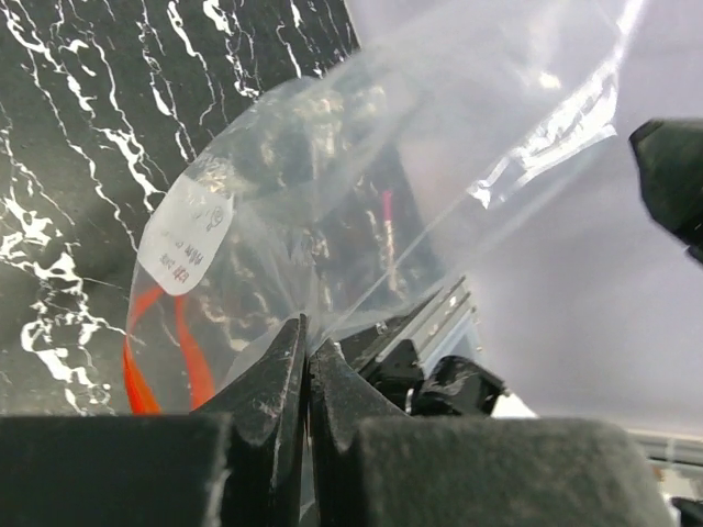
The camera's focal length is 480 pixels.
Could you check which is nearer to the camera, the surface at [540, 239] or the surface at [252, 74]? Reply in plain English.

Of the surface at [540, 239] and the surface at [252, 74], the lower depth value goes to the surface at [252, 74].

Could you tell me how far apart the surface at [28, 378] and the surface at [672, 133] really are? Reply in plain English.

A string stretched from the surface at [28, 378] to the surface at [672, 133] would measure 40.3 centimeters.

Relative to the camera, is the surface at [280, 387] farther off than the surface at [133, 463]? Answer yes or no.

Yes.

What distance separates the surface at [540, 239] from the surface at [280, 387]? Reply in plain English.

Between the surface at [540, 239] and the surface at [280, 387], the distance is 66.1 centimeters.

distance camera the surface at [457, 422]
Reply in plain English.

The surface at [457, 422] is at a depth of 3.4 centimeters.

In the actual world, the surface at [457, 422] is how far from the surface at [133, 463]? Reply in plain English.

The Euclidean distance from the surface at [457, 422] to the surface at [133, 463] measures 2.2 centimeters.

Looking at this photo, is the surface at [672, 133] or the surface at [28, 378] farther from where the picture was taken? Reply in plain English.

Given the surface at [672, 133] and the surface at [28, 378], the farther one from the lens is the surface at [28, 378].

